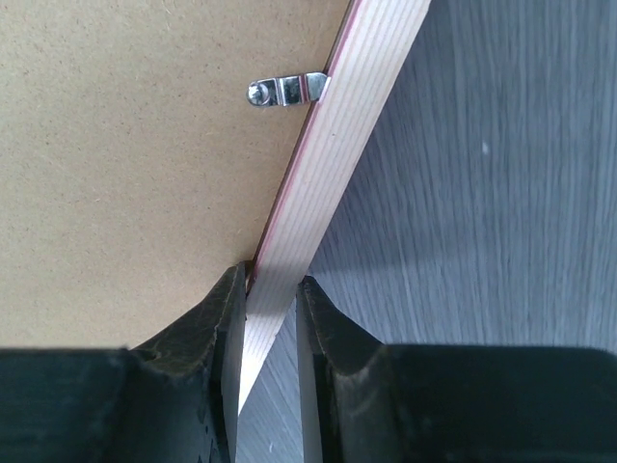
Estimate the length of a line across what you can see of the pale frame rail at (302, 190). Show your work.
True size ≈ 1.8 cm
Endpoints: (285, 182), (336, 206)
Size in the image = √((336 - 285)² + (206 - 182)²) = 56 px
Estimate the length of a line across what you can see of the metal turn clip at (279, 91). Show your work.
True size ≈ 2.3 cm
Endpoints: (246, 97), (324, 85)
Size in the image = √((324 - 246)² + (97 - 85)²) = 79 px
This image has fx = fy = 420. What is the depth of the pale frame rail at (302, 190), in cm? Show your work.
Distance = focal length · true size / size in the image = 420 · 1.8 / 56 = 13.5 cm
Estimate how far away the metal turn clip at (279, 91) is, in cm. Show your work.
Distance = focal length · true size / size in the image = 420 · 2.3 / 79 = 12.2 cm
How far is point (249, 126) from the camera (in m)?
0.13
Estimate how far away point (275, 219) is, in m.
0.14
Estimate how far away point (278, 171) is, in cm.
13.7
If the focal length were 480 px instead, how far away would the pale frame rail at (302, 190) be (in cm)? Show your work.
Distance = focal length · true size / size in the image = 480 · 1.8 / 56 = 15.4 cm
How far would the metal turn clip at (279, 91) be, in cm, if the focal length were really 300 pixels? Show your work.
Distance = focal length · true size / size in the image = 300 · 2.3 / 79 = 8.7 cm
